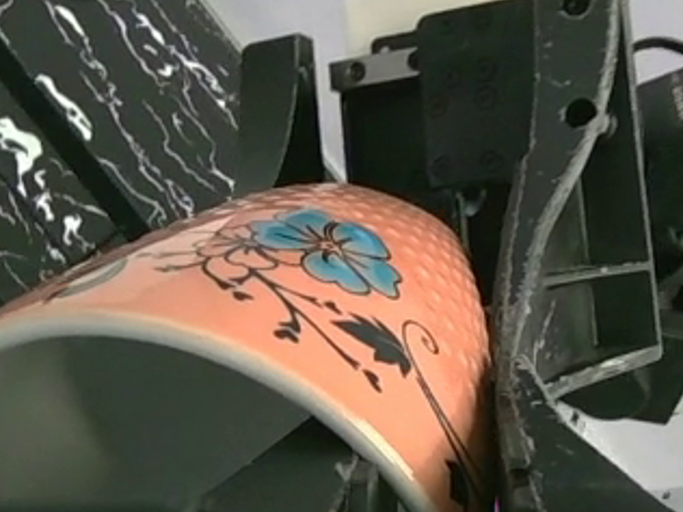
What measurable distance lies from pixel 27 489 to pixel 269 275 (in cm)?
5.5

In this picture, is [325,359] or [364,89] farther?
[364,89]

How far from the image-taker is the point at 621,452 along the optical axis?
33.52 inches

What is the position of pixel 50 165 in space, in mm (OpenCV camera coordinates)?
(-180, -57, 558)

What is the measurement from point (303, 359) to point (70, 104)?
1.772 ft

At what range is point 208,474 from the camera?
0.152m

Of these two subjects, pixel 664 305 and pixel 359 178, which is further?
pixel 664 305

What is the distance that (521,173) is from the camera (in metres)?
0.187

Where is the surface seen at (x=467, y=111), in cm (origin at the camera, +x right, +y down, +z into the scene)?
(3.6, -4.0, 23.3)

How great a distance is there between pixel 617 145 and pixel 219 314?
0.142 meters

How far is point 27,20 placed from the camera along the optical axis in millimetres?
605

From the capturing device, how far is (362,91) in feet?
0.859

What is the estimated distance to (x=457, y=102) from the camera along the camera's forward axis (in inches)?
9.26

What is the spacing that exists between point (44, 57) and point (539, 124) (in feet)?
1.588

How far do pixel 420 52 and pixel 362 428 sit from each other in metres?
0.171

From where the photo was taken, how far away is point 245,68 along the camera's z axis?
25.8 centimetres

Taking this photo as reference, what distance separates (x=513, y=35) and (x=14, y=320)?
16.7cm

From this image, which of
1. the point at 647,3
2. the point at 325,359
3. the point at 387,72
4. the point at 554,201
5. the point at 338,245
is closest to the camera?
the point at 325,359

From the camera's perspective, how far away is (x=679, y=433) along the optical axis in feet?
2.656

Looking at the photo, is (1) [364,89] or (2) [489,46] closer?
(2) [489,46]

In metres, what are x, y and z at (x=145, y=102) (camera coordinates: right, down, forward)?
(-0.142, -0.113, 0.645)

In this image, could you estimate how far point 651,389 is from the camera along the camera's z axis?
333 mm

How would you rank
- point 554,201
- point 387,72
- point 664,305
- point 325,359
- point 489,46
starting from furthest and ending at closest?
point 664,305 > point 387,72 > point 489,46 > point 554,201 > point 325,359
